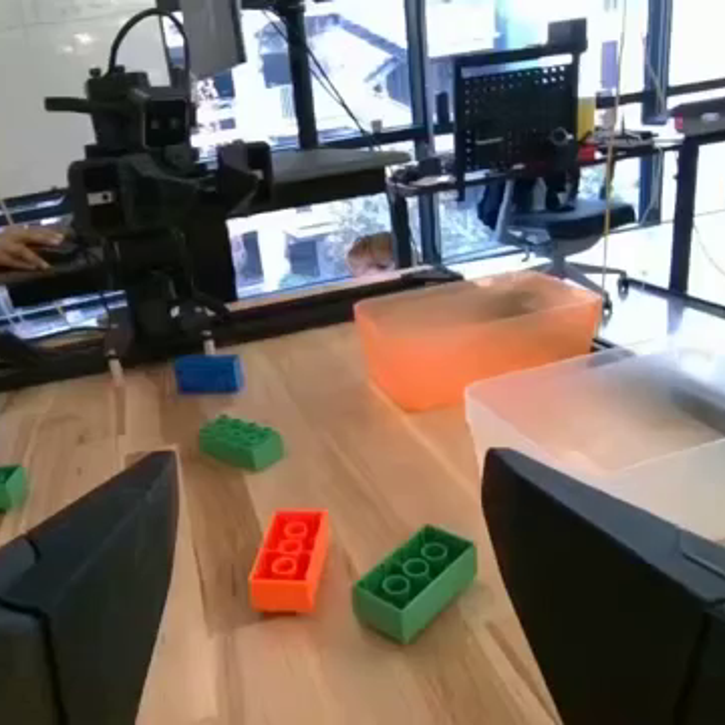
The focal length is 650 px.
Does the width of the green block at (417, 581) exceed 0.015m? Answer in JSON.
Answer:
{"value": true}
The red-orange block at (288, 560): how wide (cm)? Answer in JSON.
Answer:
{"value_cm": 3.5}
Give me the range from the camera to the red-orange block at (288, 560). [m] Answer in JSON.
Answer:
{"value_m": 0.352}
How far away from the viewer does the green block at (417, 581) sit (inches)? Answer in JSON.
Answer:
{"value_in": 12.7}
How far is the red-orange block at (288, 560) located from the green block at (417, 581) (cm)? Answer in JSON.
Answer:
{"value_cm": 7.0}
